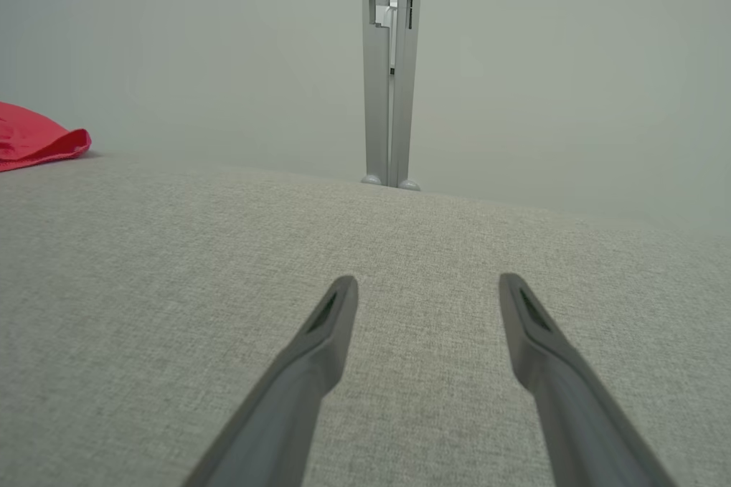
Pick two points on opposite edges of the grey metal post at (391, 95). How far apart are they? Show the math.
True span ≈ 7.8 cm
Edges: (363, 95), (413, 95)
Apparent span = 413 − 363 = 50 px
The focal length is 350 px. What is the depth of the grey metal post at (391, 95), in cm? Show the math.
Distance = focal length × true span / apparent span = 350 × 7.8 / 50 = 54.6 cm
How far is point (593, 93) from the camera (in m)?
0.494
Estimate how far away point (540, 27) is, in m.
0.461
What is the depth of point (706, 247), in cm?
28.1
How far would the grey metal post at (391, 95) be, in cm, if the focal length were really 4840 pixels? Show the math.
Distance = focal length × true span / apparent span = 4840 × 7.8 / 50 = 755.0 cm
